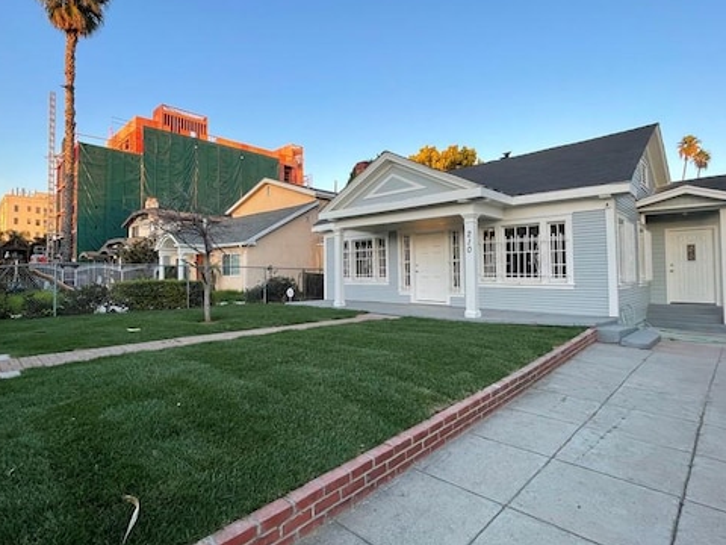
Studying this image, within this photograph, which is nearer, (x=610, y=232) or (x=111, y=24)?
(x=610, y=232)

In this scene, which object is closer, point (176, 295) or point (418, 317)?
point (418, 317)

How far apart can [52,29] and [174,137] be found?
65.0 ft

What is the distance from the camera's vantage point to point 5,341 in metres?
6.58

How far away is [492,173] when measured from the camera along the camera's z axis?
13722mm

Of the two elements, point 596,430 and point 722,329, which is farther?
point 722,329

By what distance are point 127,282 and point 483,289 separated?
1076 centimetres

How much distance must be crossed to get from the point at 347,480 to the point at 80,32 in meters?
22.4

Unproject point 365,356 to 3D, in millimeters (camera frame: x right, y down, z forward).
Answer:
(-5, 1128, 5595)

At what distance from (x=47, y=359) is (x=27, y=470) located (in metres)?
3.79

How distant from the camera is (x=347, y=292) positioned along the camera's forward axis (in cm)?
1511

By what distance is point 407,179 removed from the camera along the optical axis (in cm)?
1167

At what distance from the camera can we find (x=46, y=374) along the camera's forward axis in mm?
4390

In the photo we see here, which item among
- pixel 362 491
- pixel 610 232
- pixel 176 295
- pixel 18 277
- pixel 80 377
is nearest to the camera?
pixel 362 491

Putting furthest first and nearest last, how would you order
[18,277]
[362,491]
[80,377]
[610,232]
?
[18,277], [610,232], [80,377], [362,491]

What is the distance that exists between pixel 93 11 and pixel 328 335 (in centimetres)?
1951

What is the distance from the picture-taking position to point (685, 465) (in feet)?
11.8

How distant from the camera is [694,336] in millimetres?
9920

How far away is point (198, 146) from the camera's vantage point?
124 feet

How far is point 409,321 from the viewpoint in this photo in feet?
31.2

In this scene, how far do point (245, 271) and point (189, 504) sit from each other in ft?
54.1

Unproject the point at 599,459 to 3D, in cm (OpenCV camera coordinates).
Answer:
(189, 151, 361)

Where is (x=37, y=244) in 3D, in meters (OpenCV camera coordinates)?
(-43.54, -3.71, 49.92)
